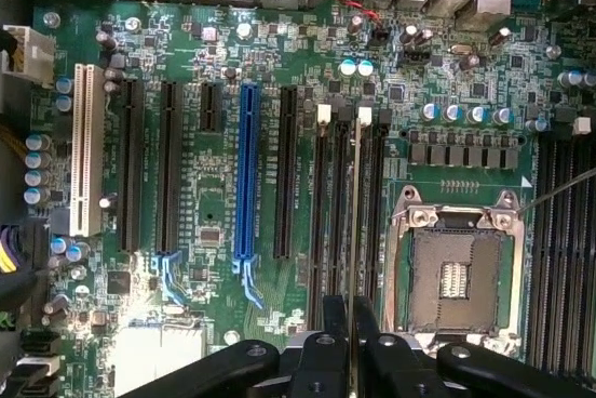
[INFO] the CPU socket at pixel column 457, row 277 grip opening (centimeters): 7.7
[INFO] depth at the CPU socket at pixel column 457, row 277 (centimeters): 23.4
